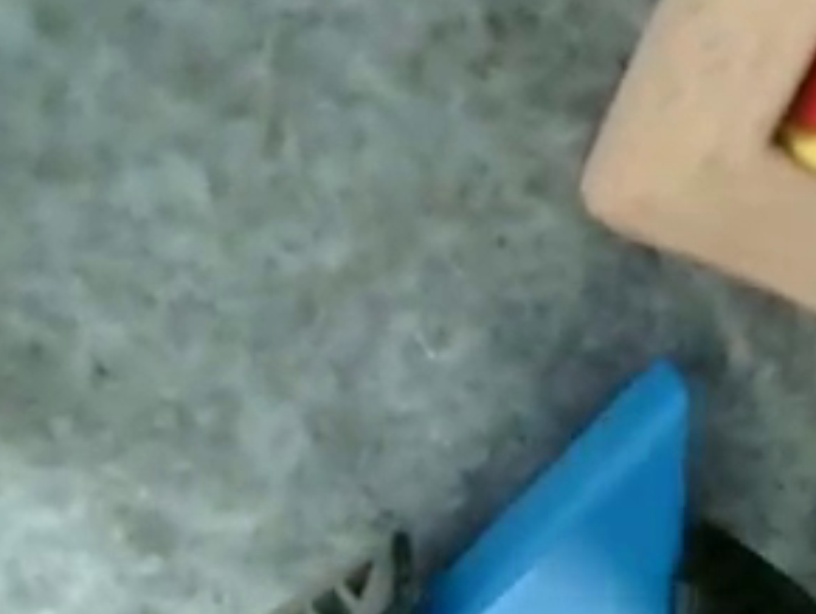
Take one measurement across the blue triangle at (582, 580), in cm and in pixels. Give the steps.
True span ~ 2.2 cm
Opposite edges: (439, 573), (675, 585)
Span in the image = sqrt((675 - 439)**2 + (585 - 573)**2) = 236 px
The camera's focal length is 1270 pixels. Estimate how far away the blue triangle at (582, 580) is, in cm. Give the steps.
Distance from the camera = focal length * true span / span in the image = 1270 * 2.2 / 236 = 11.8 cm
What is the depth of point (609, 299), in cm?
10.7
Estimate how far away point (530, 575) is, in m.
0.110
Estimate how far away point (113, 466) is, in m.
0.111
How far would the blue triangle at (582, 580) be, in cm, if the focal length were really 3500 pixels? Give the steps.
Distance from the camera = focal length * true span / span in the image = 3500 * 2.2 / 236 = 32.6 cm
